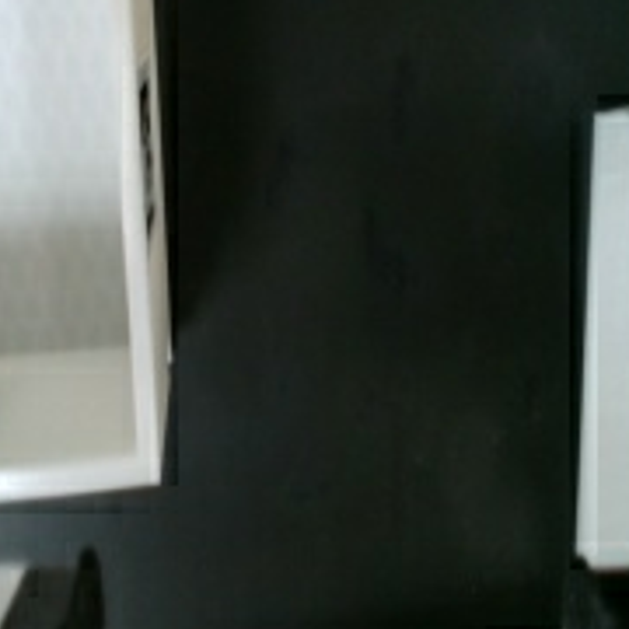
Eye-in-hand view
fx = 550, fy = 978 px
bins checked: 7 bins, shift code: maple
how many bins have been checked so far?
7 bins
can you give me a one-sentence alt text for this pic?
a dark surface with pale box-like objects partly in view on the left and right.
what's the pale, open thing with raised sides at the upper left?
an open white bin or tray
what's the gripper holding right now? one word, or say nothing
nothing
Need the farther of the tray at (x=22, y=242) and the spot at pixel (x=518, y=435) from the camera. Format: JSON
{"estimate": "spot at pixel (x=518, y=435)"}
